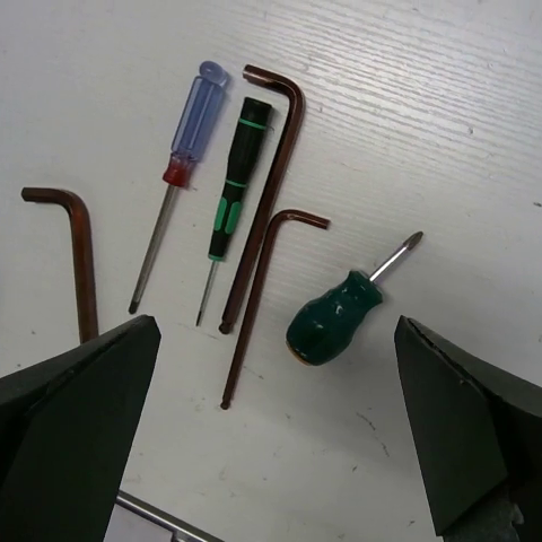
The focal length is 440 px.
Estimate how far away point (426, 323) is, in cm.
25.7
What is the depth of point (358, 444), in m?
0.285
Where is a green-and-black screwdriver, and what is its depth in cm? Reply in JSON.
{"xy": [251, 130], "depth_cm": 24.5}
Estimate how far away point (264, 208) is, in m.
0.262
